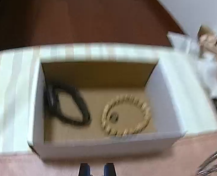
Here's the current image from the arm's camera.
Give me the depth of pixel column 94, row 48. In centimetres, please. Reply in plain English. From the lens, pixel column 94, row 48 is about 35.9 centimetres away.
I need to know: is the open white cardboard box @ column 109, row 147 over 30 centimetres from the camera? No
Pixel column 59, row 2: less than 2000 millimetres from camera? Yes
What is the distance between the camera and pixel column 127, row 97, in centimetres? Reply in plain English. Relative to the camera, pixel column 127, row 97 sits at a depth of 29.4 centimetres.
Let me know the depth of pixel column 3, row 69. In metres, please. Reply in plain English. The estimated depth of pixel column 3, row 69 from the camera is 0.298 metres.
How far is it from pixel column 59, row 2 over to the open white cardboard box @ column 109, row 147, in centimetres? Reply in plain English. In the real scene, pixel column 59, row 2 and the open white cardboard box @ column 109, row 147 are separated by 134.6 centimetres, point to point.
